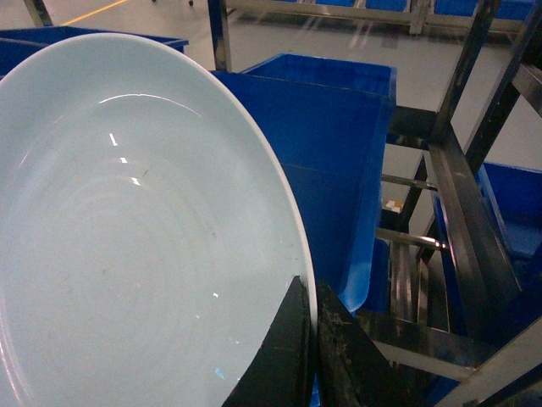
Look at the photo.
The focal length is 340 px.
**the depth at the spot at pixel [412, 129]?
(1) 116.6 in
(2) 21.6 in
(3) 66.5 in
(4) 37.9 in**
(4)

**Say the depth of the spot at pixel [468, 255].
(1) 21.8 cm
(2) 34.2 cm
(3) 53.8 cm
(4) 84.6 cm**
(3)

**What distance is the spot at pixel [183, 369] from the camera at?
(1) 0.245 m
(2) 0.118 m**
(2)

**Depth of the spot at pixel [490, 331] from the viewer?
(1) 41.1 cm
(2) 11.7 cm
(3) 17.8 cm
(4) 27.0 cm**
(1)

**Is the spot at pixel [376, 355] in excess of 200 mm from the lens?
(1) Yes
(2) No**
(2)

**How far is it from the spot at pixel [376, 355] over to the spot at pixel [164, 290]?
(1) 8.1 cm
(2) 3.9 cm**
(1)

